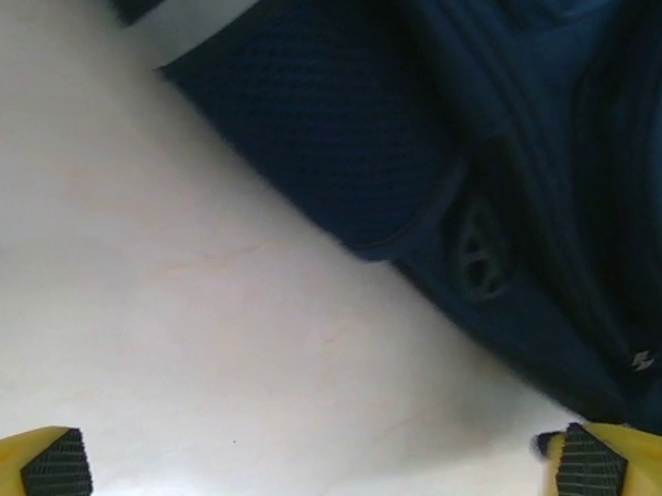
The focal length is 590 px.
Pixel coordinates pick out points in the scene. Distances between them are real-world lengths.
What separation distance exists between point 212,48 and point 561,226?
10.6 cm

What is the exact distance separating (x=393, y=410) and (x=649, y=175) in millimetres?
110

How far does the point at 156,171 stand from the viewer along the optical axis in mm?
143

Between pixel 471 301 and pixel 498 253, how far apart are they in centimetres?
1.6

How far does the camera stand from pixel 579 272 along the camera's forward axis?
175 millimetres

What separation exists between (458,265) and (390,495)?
0.317ft

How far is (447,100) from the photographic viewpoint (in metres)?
0.144

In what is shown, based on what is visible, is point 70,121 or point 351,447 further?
point 351,447

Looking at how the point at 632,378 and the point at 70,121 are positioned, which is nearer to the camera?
the point at 70,121

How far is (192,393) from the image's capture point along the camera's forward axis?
15.6 cm

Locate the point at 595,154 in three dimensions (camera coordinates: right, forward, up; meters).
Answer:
(0.076, 0.170, 0.027)

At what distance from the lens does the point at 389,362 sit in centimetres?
20.3

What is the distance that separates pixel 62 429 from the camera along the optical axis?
88 mm

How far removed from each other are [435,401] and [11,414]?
14.6 centimetres

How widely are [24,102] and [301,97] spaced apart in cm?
5.9

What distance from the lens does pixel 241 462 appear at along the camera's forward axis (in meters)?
0.169

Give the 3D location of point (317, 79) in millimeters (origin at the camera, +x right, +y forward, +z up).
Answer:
(-3, 128, 37)

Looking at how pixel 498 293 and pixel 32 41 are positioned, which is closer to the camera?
pixel 32 41

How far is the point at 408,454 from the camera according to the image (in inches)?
8.44

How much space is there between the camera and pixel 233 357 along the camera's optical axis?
6.42 inches

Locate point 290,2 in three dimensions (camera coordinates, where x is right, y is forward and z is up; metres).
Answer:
(-0.008, 0.120, 0.051)
